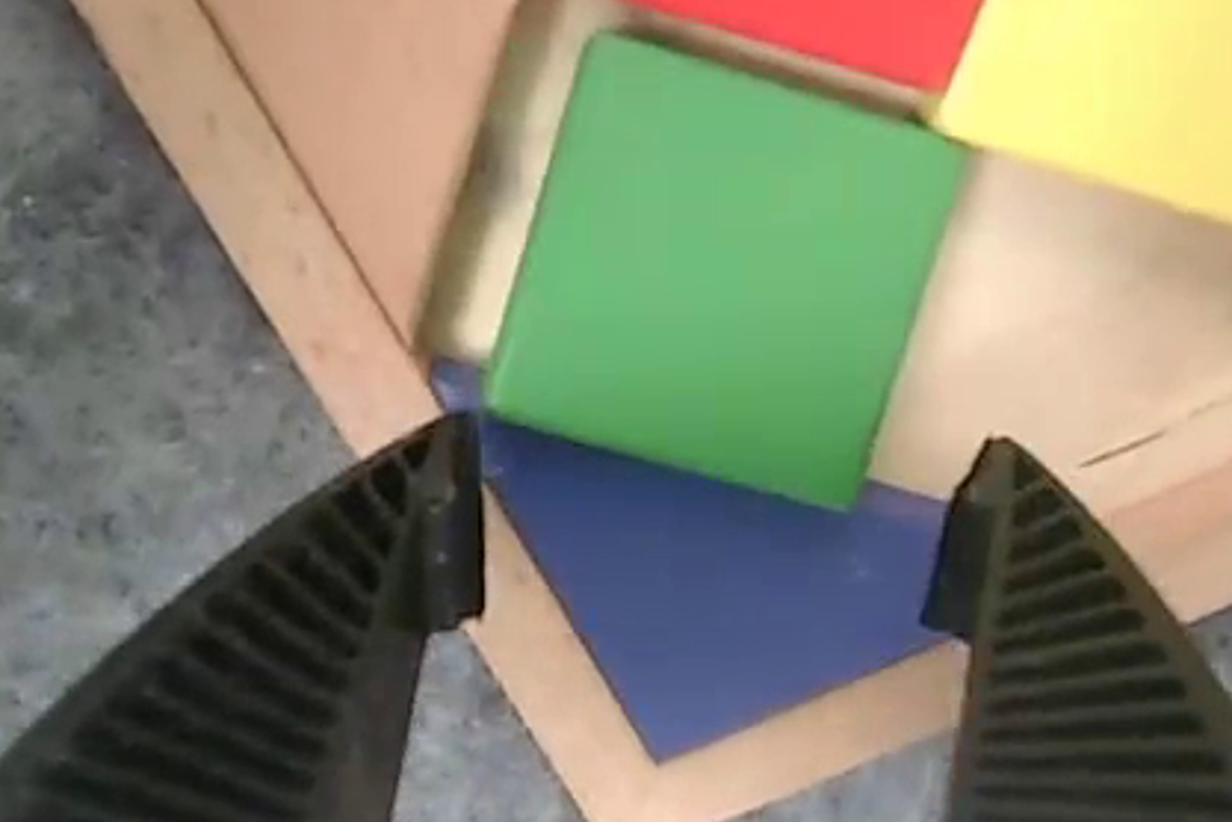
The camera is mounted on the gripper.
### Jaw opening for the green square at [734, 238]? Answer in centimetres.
3.6 centimetres

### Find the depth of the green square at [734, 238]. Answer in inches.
4.8 inches

